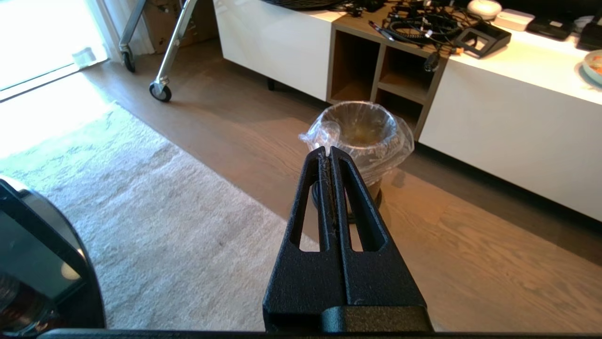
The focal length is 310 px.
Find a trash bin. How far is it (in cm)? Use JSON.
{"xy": [361, 130], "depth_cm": 92.0}
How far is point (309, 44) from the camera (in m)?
1.102
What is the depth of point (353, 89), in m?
1.237
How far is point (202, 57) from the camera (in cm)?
172.3
